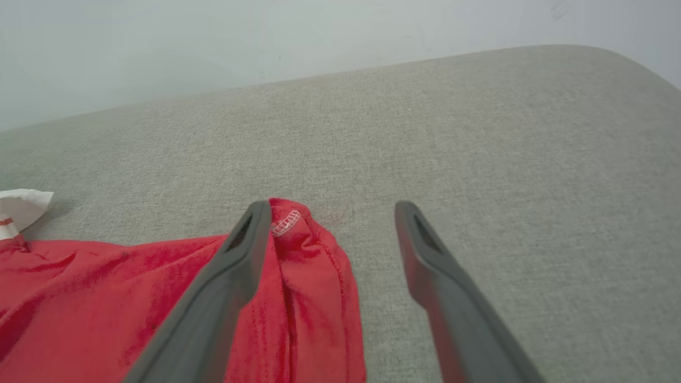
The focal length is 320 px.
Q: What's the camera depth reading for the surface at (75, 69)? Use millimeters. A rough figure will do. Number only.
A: 519
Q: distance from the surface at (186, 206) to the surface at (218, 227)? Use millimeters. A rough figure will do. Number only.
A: 39
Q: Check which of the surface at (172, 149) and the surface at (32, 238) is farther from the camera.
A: surface at (172, 149)
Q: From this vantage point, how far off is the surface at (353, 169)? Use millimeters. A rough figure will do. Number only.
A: 236
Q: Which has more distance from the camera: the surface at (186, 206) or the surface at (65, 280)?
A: surface at (186, 206)
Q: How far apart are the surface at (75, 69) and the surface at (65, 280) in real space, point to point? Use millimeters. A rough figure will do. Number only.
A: 530
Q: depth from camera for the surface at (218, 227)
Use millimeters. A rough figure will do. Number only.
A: 211
